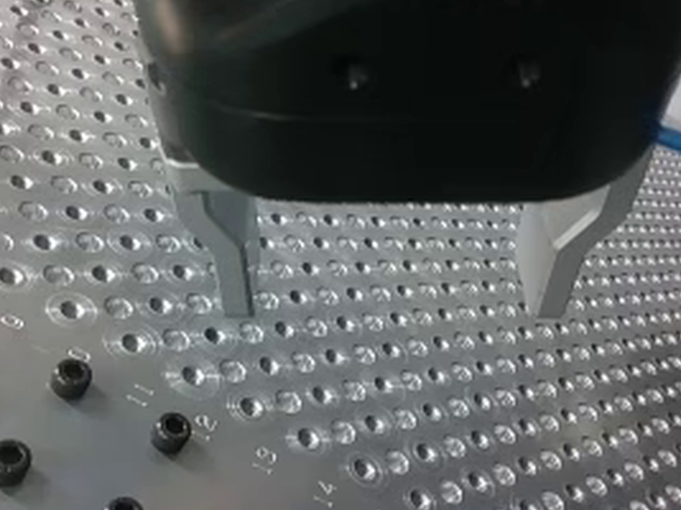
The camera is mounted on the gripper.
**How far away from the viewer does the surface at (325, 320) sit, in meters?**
0.282 m

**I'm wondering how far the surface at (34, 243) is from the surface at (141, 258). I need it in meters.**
0.034 m

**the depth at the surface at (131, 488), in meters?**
0.195 m

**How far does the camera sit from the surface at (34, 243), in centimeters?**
24.2 cm

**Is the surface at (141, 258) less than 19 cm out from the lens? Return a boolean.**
false

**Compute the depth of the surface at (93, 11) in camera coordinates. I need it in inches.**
14.5 in

